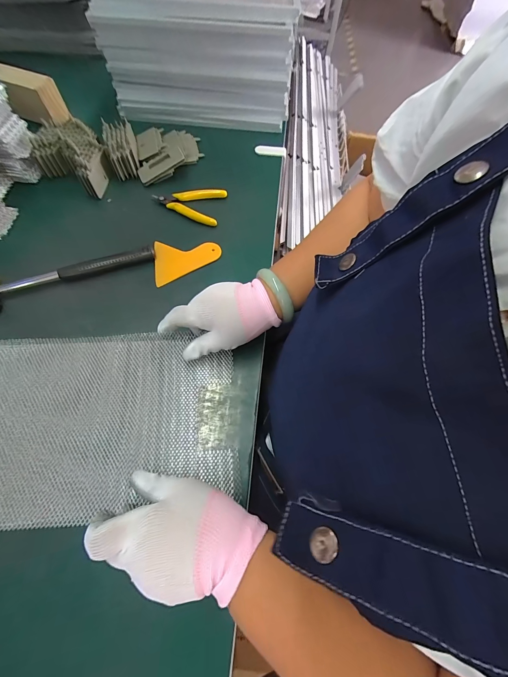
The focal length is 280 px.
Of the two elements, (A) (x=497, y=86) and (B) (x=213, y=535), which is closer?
(A) (x=497, y=86)

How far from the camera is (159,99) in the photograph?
544 millimetres

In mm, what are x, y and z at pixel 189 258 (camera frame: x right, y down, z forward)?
(-99, -123, 427)

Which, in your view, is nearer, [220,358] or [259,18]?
[220,358]

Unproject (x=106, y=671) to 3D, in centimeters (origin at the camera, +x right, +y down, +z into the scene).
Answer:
(-12.6, 28.5, 23.8)

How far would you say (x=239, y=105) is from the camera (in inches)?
21.33

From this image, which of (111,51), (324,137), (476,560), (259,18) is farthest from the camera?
(324,137)

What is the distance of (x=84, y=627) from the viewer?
0.252m

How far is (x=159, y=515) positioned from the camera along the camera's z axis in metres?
0.223

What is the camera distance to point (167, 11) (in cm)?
44.4

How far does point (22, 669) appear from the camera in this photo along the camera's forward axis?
9.29 inches

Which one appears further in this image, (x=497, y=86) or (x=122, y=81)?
(x=122, y=81)

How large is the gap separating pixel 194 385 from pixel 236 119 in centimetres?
54.6

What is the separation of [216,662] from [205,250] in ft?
1.515

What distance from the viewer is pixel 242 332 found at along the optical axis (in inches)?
12.65

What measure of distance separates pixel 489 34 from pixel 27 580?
1.822 ft

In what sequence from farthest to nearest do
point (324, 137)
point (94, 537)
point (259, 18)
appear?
point (324, 137) > point (259, 18) > point (94, 537)

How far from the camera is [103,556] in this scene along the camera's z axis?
21.2 centimetres

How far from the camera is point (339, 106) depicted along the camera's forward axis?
0.904 metres

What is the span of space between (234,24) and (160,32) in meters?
0.122

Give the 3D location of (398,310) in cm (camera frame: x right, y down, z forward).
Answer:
(7.9, -1.6, 15.3)

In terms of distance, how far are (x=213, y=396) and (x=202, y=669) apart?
23.7 centimetres

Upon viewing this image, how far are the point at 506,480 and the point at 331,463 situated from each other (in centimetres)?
9.5
